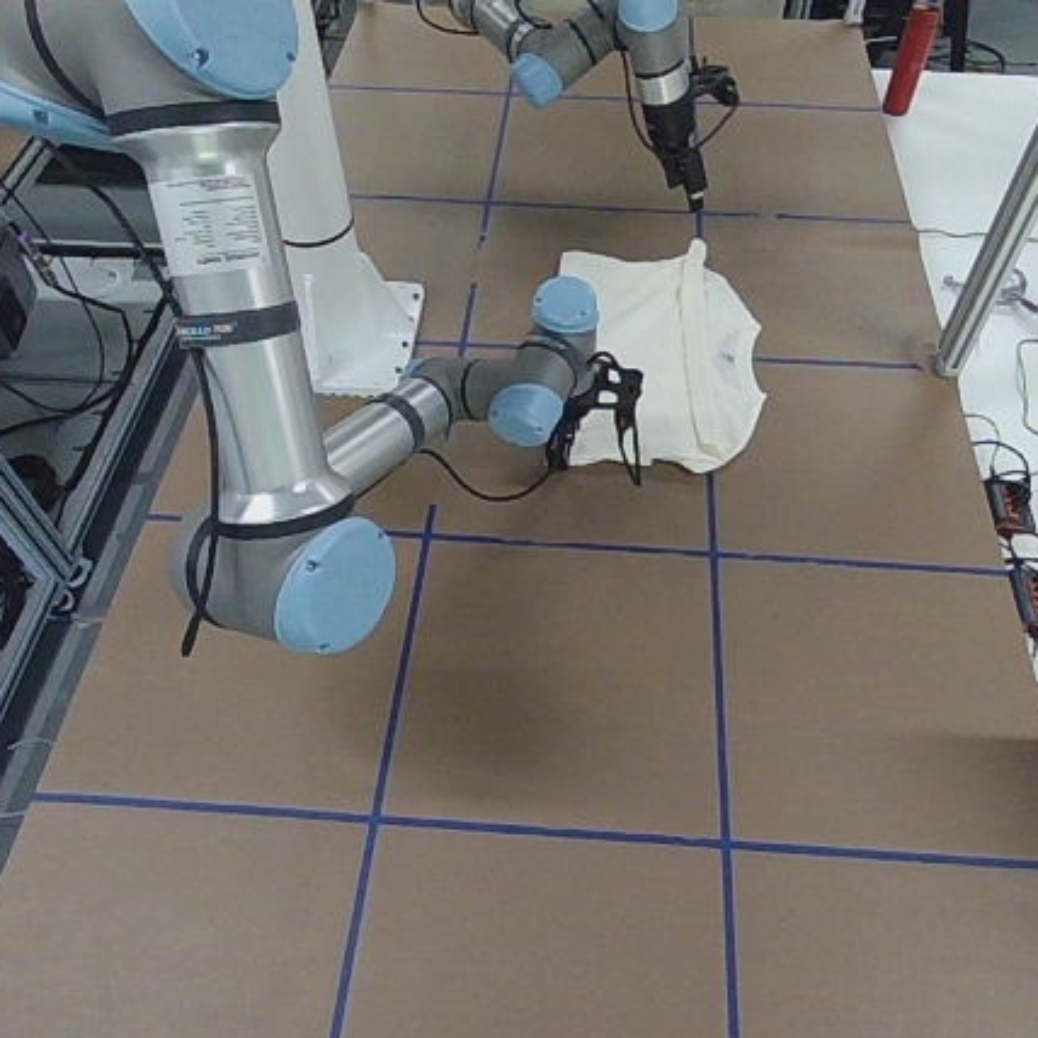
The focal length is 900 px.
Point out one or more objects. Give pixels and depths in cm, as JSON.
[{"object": "red cylinder bottle", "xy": [920, 37], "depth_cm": 196.1}, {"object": "grey aluminium frame post", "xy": [1027, 209], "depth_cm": 118.5}, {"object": "aluminium frame rack", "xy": [3, 372], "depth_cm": 245.2}, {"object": "reacher grabber stick", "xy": [1017, 292], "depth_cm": 169.3}]
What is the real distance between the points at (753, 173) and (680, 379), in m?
0.631
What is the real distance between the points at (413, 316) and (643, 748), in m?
0.834
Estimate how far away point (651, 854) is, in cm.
99.8
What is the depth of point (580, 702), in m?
1.102
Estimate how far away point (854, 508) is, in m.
1.285
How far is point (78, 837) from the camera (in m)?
1.006
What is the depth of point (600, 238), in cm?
163.9
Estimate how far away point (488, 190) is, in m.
1.726
